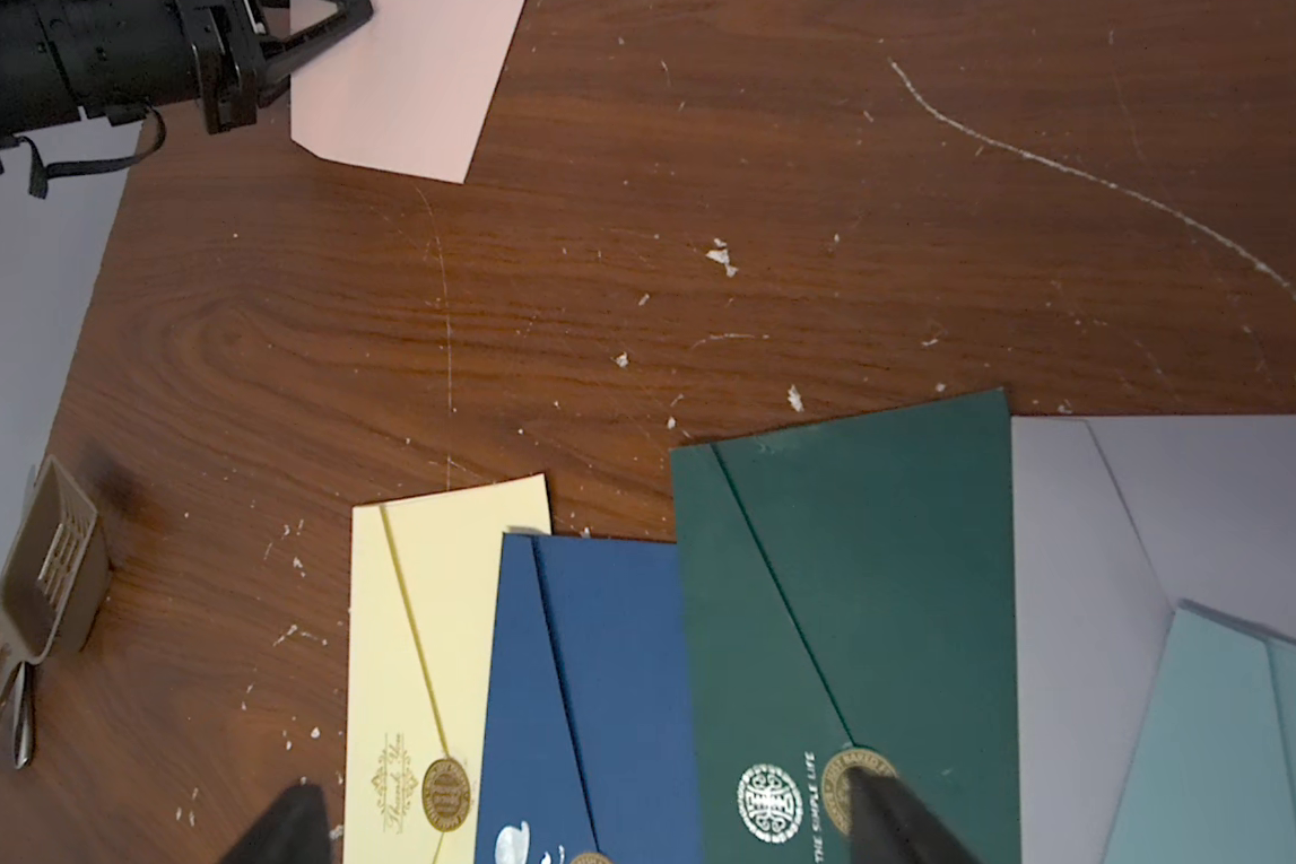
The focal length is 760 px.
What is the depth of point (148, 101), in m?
0.380
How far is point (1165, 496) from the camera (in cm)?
21.6
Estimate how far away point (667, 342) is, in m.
0.318
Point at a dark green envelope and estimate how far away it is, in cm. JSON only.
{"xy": [841, 523], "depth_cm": 25.8}
